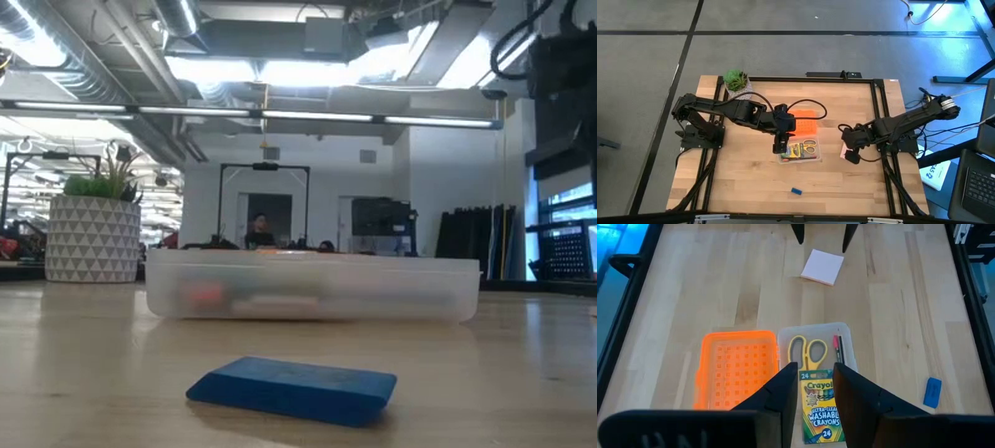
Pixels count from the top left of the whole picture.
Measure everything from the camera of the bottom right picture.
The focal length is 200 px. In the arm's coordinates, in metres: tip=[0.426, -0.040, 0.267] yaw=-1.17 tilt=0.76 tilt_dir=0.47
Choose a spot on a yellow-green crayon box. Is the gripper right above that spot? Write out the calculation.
Yellow-green crayon box: at (819, 407)
Going straight down, the gripper lands at: (814, 406)
Offset right in the image ≈ 0.008 m
Offset up in the image ≈ -0.001 m
Image right, in the arm's axes = (cos(yaw), sin(yaw)) = (cos(-1.17), sin(-1.17)) = (0.390, -0.921)
Image up, in the arm's axes = (-sin(yaw), cos(yaw)) = (0.921, 0.390)
Move = offset right × image right + offset up × image up = 0.008 × (0.390, -0.921) + (-0.001) × (0.921, 0.390) = (0.002, -0.008) m
New position = tip + move = (0.426, -0.040) + (0.002, -0.008) = (0.428, -0.048) m
Length of the move = √(0.002² + (-0.008)²) = 0.008 m
Lined up (within 0.02 m)? 0.008 < 0.02, so yes
